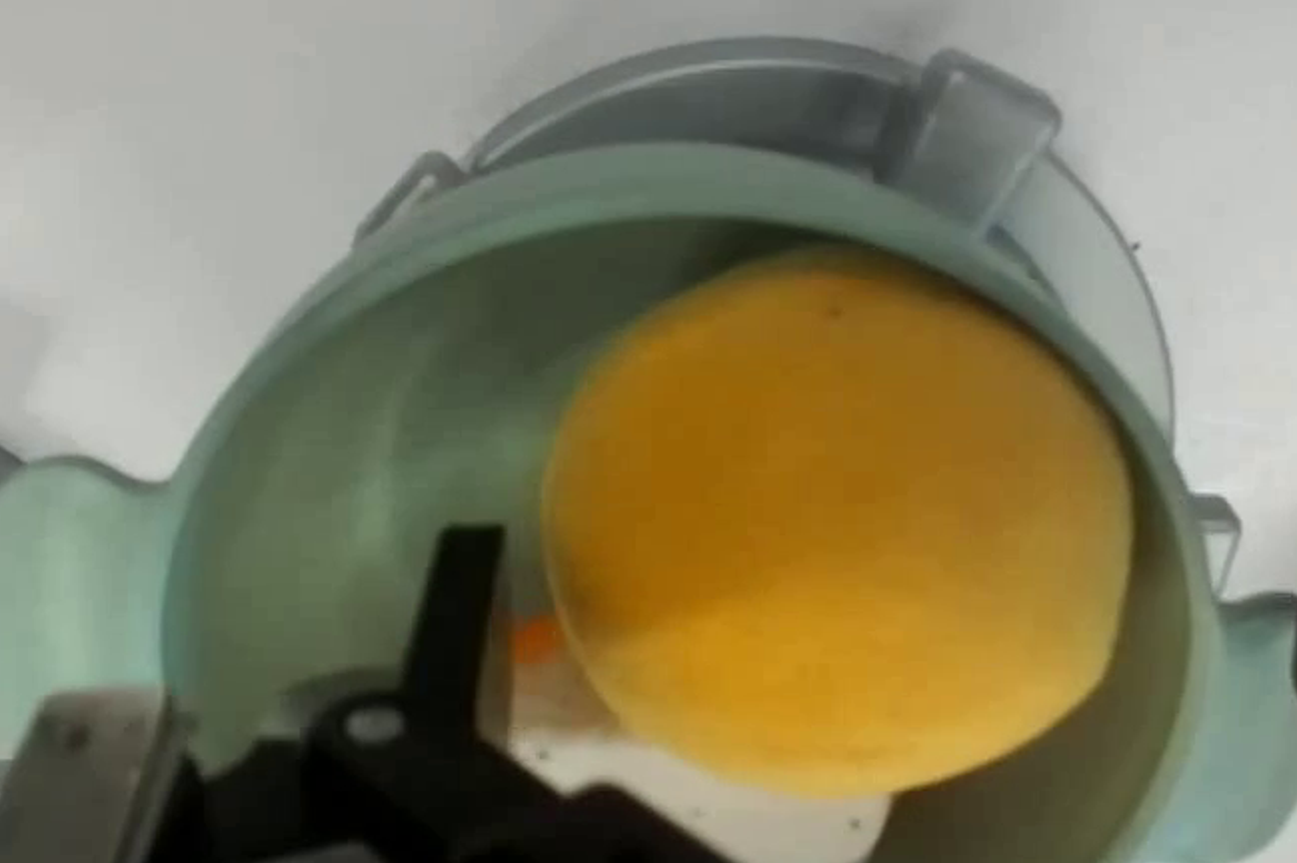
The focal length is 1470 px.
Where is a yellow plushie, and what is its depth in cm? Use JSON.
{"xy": [834, 476], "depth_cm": 15.0}
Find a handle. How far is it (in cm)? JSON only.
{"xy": [1260, 740], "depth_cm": 17.4}
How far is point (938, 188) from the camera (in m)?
0.202
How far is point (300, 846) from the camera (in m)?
0.111
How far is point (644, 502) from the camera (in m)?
0.155
